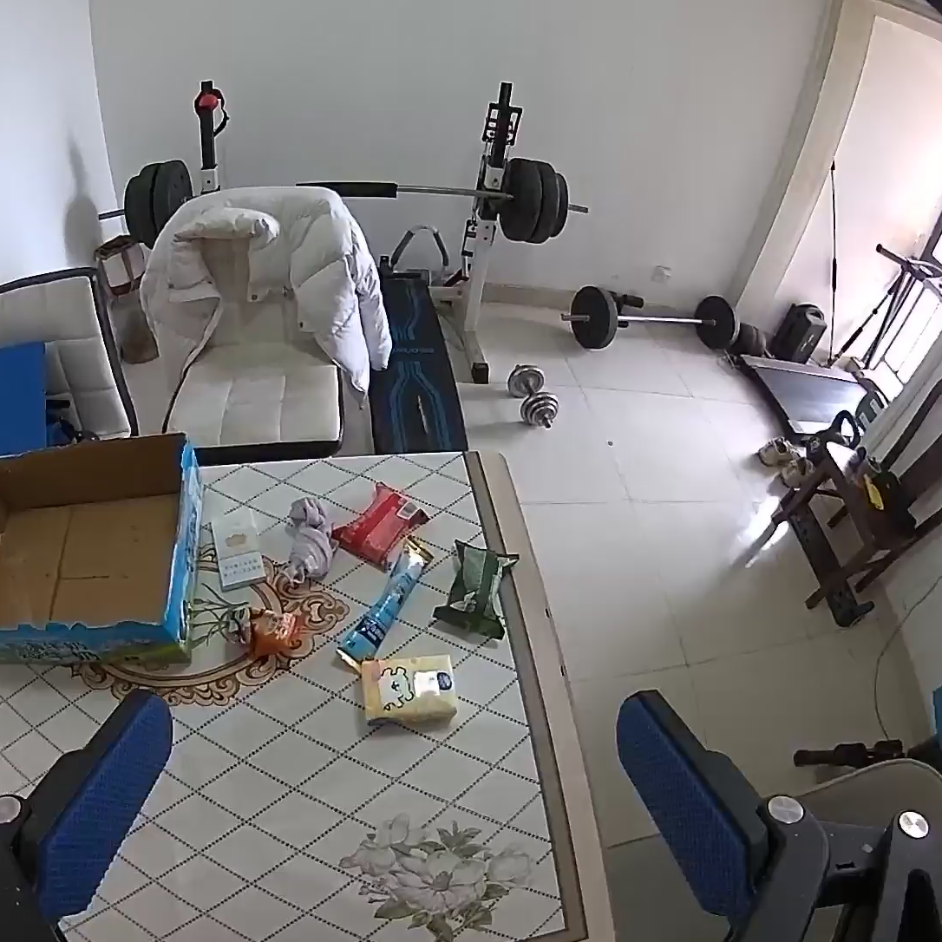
If you ran np.fliplr on the photo, which side would the cardboard box located at (68,559) appear on, left or right?
right

Sorting the image centre and the cardboard box located at (68,559) by x ascending, which comes first, the centre or the object?
the object

